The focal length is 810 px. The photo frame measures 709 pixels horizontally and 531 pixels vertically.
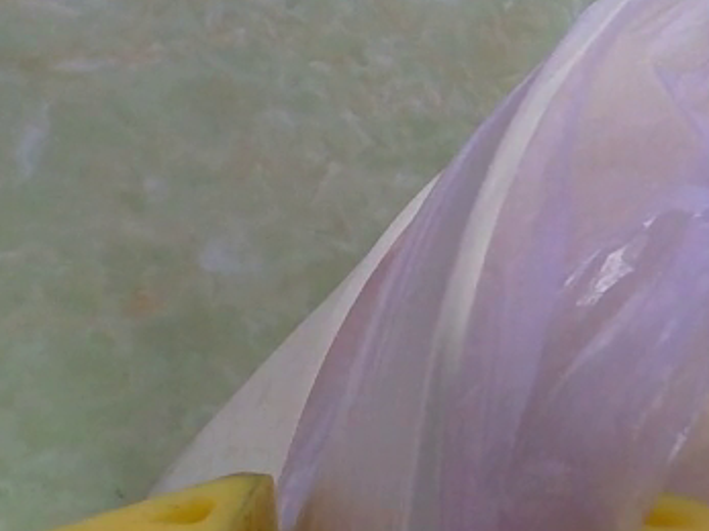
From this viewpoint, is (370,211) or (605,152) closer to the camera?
(605,152)

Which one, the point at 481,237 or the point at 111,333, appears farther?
the point at 111,333

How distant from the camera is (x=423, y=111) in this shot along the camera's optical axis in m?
0.474

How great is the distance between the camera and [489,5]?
20.82 inches

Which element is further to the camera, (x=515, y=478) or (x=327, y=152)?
(x=327, y=152)

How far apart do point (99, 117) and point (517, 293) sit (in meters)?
0.344

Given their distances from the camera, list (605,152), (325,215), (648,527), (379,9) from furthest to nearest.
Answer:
(379,9) → (325,215) → (605,152) → (648,527)

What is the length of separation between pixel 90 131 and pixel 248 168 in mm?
77

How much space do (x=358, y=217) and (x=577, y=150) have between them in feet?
1.096

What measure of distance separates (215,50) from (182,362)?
17.0 cm

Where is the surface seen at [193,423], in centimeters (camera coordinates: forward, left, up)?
(36.1, 7.0, -6.9)

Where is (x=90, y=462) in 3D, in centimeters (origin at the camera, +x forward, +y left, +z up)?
(34.0, 10.7, -8.0)

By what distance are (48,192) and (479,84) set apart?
26.6 cm

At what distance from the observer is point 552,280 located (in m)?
0.089

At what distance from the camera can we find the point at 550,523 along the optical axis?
3.10 inches

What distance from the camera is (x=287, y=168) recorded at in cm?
42.3

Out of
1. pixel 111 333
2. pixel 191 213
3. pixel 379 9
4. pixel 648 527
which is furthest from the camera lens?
pixel 379 9

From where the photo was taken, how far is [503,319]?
84mm

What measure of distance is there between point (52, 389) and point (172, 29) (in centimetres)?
19.4

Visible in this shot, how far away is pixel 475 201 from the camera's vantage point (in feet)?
0.288

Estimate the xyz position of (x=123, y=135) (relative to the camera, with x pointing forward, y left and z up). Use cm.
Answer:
(39.3, 11.1, 6.3)

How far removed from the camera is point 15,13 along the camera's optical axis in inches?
15.39

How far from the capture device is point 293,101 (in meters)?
0.439
